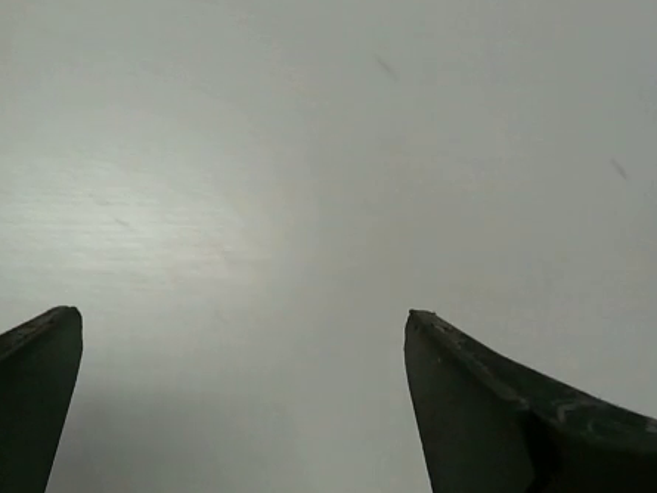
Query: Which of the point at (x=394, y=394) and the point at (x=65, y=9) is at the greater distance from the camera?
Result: point at (x=394, y=394)
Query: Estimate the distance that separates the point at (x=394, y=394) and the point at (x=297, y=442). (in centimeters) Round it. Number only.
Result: 7
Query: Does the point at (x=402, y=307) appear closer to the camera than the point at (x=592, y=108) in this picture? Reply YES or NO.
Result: YES
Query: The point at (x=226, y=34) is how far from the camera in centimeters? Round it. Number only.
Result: 34
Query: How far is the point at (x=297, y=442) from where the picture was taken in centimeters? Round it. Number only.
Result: 33
